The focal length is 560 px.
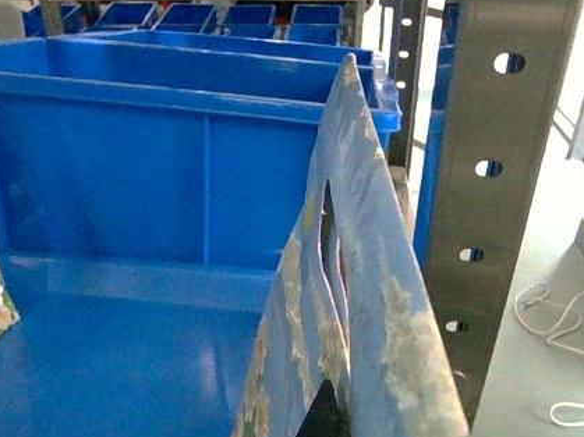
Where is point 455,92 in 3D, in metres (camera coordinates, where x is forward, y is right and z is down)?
(0.252, 0.072, -0.056)

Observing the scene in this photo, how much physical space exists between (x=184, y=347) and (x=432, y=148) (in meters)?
0.236

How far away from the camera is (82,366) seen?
0.392 meters

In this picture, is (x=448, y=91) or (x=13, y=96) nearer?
(x=448, y=91)

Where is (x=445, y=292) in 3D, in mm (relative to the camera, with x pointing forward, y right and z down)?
(301, 84, 41)

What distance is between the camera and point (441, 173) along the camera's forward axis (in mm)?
271

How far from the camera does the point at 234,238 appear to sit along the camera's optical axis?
1.542 feet

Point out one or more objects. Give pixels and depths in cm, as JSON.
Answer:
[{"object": "perforated steel post", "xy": [508, 132], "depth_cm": 25.7}]

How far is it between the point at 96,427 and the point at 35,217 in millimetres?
221

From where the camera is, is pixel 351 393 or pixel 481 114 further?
pixel 481 114

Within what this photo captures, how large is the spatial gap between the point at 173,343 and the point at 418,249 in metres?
0.205

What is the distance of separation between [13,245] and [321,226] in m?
0.430

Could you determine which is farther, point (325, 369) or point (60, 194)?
point (60, 194)

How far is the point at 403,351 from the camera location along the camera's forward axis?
0.230 ft

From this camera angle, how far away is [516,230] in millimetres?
279

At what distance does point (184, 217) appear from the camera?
469 millimetres

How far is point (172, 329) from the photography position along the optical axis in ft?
1.444

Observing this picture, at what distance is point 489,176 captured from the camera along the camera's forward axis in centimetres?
26.8
